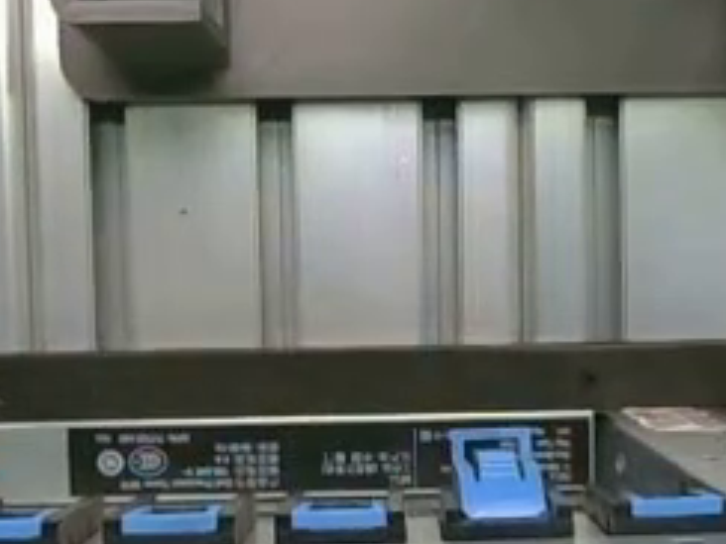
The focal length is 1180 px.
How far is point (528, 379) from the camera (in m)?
0.274
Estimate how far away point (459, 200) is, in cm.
28.7
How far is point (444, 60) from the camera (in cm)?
28.1
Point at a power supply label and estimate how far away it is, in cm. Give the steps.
Location: (200, 453)
Endpoints: (69, 461), (587, 452)
Size in the image = √((587 − 69)² + (461 − 452)²) = 518 px
Real size ≈ 11.8 cm
Distance = focal length × real size / size in the image = 1180 × 11.8 / 518 = 26.9 cm
